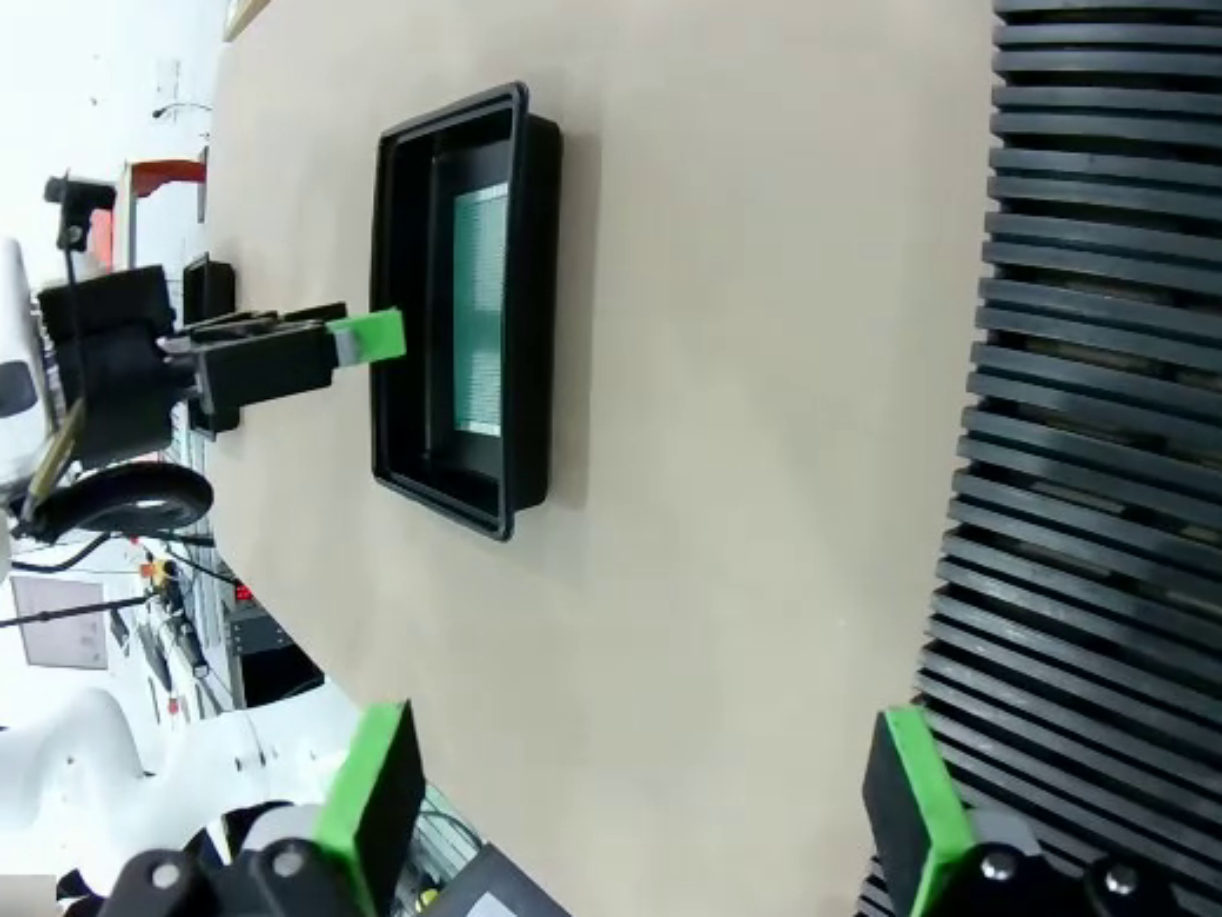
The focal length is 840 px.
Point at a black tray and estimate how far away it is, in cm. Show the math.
Location: (468, 172)
Opposite edges: (454, 519), (470, 100)
Size in pixels = √((470 - 454)² + (519 - 100)²) = 419 px
True size ≈ 19.1 cm
Distance from the camera = focal length · true size / size in pixels = 840 · 19.1 / 419 = 38.3 cm
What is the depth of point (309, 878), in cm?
8.6
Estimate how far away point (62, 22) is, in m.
2.394
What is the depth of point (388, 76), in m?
0.464
